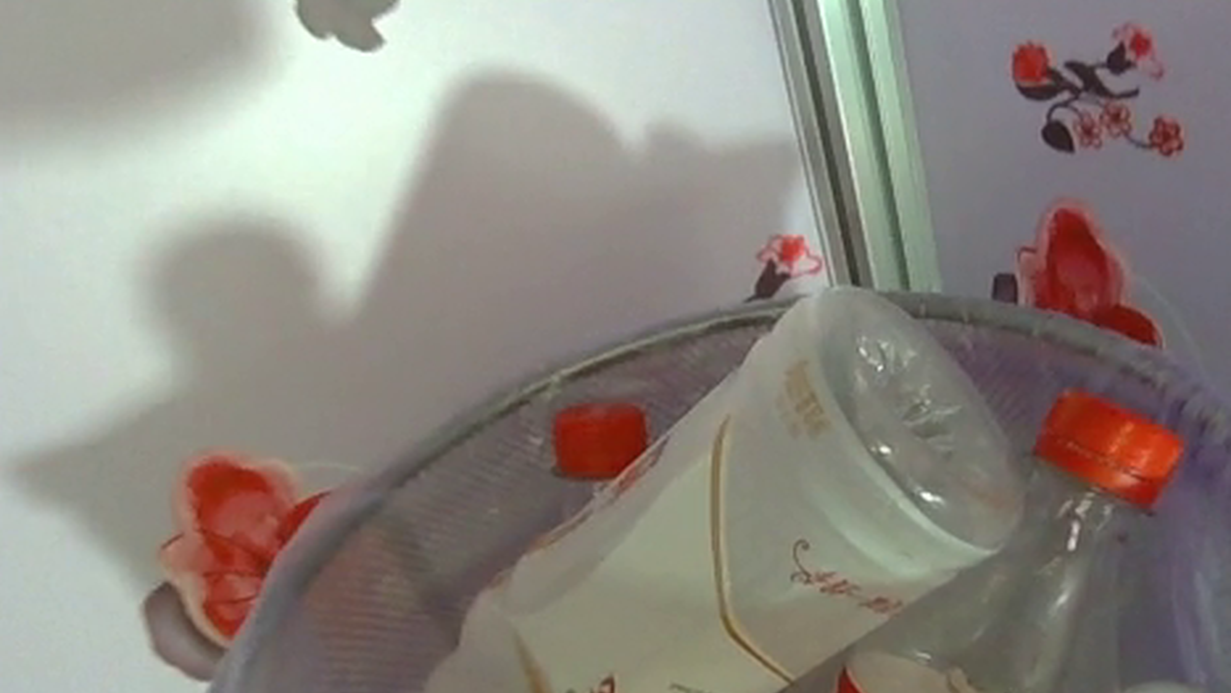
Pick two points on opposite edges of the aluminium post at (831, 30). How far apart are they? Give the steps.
True size ~ 4.7 cm
Endpoints: (778, 40), (897, 19)
Size in pixels = sqrt((897 - 778)**2 + (40 - 19)**2) = 121 px
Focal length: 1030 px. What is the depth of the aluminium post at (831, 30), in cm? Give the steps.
Distance = focal length * true size / size in pixels = 1030 * 4.7 / 121 = 40.0 cm
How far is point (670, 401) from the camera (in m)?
0.346
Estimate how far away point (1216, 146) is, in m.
0.295
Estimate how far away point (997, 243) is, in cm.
40.5
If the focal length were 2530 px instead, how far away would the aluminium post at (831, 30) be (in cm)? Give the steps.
Distance = focal length * true size / size in pixels = 2530 * 4.7 / 121 = 98.3 cm
